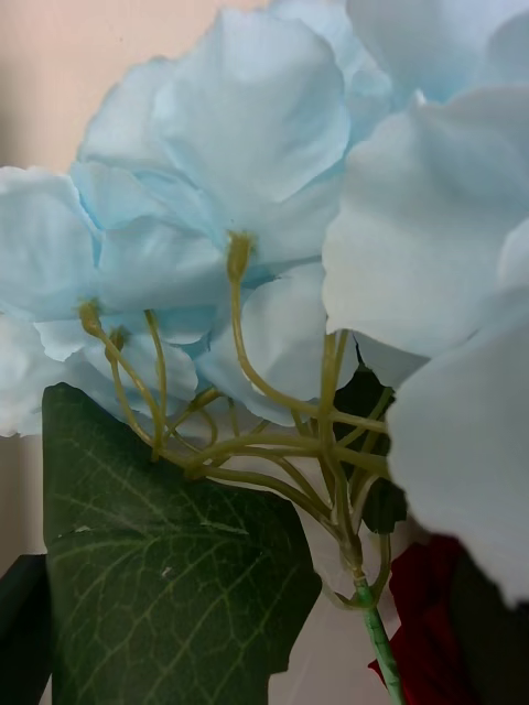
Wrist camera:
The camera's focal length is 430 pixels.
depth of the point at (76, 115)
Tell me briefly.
Estimated at 149 millimeters.
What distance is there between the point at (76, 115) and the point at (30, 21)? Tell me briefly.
approx 38 millimeters
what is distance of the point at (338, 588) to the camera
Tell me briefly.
143 millimeters from the camera.
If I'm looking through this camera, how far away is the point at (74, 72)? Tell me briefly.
Maybe 150 millimeters.
